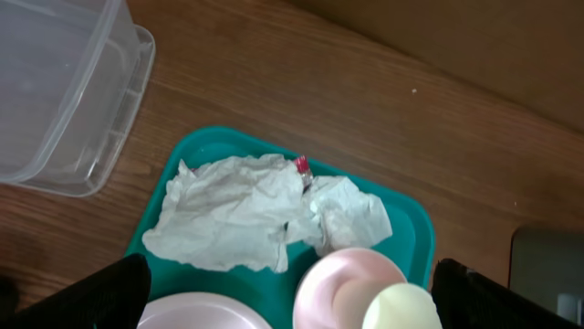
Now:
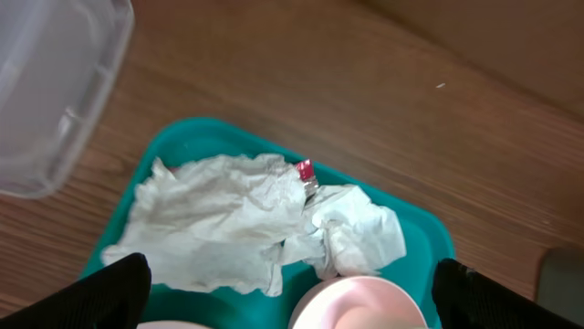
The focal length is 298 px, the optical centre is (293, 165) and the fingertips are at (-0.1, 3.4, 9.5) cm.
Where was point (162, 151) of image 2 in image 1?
[184, 155]
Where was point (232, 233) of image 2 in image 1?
[244, 216]
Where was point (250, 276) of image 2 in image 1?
[260, 255]
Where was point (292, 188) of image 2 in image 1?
[291, 179]
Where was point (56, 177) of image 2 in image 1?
[98, 181]
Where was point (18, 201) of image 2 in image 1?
[69, 200]
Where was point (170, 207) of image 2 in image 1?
[192, 199]
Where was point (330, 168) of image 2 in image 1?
[323, 164]
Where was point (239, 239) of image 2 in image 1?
[250, 221]
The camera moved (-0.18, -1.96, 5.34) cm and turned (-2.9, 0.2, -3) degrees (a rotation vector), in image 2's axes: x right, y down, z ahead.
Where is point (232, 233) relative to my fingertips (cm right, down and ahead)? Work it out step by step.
In image 1: (244, 216)
Lens distortion: small
Corrected for the turn = (244, 216) rotated by (2.9, -0.2, 3) degrees = (241, 198)
Disparity in y = 198 − 233 = -35 px
Pixels from centre = 198 − 165 = 33 px
Depth = (focal length × move down − pixels from centre × move ahead) / disparity = (298 × (-1.96) − 33 × 5.34) / (-35) = (-584.08 − 176.22) / (-35) = -760.3 / (-35) = 21.7 cm
Right of the camera = (x − centre x) × depth / focal length = (232 − 293) × 21.7 / 298 = -4.4 cm
Down from the camera = (y − centre y) × depth / focal length = (233 − 165) × 21.7 / 298 = 5.0 cm
Offset = (right, down, depth) − fingertips = (-4.4, 5.0, 21.7) − (-0.1, 3.4, 9.5) = (-4.3, 1.6, 12.2) cm
Between the fingers? no
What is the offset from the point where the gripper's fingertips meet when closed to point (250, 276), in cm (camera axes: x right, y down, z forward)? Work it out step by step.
In image 1: (260, 255)
Lens distortion: small
Corrected for the turn = (260, 255) rotated by (2.9, -0.2, 3) degrees = (255, 237)
Disparity in y = 237 − 276 = -39 px
Pixels from centre = 237 − 165 = 72 px
Depth = (focal length × move down − pixels from centre × move ahead) / disparity = (298 × (-1.96) − 72 × 5.34) / (-39) = (-584.08 − 384.48) / (-39) = -968.56 / (-39) = 24.8 cm
Right of the camera = (x − centre x) × depth / focal length = (250 − 293) × 24.8 / 298 = -3.6 cm
Down from the camera = (y − centre y) × depth / focal length = (276 − 165) × 24.8 / 298 = 9.2 cm
Offset = (right, down, depth) − fingertips = (-3.6, 9.2, 24.8) − (-0.1, 3.4, 9.5) = (-3.5, 5.8, 15.3) cm
Between the fingers? no
